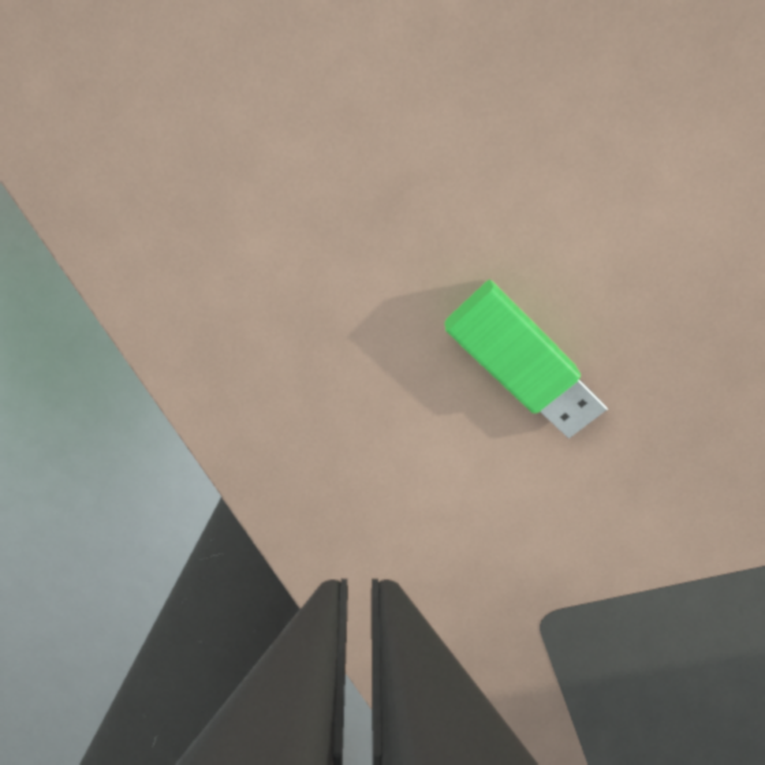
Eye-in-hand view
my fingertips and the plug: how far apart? Roughly 0.065 m
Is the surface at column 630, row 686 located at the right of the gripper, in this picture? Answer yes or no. Yes
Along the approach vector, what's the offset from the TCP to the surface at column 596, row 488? Roughly 0.052 m
